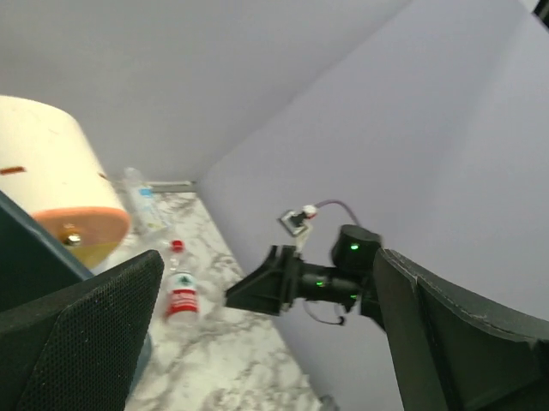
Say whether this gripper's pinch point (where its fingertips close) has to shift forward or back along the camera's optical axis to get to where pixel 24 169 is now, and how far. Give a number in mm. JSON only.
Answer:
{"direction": "forward", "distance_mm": 253}

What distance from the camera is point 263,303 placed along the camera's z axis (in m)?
0.532

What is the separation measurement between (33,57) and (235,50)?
1.130 ft

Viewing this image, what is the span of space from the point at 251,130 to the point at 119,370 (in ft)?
3.291

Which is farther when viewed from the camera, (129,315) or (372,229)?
(372,229)

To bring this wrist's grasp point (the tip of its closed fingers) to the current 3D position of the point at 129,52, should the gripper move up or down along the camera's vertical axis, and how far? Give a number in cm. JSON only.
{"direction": "up", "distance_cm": 25.5}

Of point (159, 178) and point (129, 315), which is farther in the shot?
point (159, 178)

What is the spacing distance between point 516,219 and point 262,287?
65.2 centimetres

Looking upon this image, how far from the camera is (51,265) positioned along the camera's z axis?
26.2 cm

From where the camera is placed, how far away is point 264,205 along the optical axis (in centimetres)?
110.2

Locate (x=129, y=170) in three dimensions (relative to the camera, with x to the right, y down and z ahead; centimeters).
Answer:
(-32.9, -7.9, 85.6)

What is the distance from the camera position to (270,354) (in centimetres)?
96.2

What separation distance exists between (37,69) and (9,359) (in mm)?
568

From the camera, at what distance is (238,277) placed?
3.460ft

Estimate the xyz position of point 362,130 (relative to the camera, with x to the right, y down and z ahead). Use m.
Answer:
(0.231, -0.197, 0.973)

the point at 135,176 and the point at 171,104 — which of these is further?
the point at 135,176

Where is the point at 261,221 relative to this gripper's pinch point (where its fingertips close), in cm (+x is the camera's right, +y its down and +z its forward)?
(-3.6, 2.7, 95.8)

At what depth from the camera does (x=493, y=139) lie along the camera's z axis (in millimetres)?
846

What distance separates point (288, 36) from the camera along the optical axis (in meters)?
0.773

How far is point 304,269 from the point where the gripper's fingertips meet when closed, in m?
0.433

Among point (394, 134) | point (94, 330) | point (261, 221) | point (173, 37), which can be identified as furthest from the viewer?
point (261, 221)

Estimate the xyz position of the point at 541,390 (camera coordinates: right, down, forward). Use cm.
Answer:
(4.2, 2.9, 5.6)

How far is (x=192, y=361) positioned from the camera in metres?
0.750

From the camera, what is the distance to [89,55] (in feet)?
1.776

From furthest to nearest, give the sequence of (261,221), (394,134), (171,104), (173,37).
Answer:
(261,221), (394,134), (171,104), (173,37)

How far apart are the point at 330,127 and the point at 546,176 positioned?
0.519 metres

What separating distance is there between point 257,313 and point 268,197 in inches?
13.05
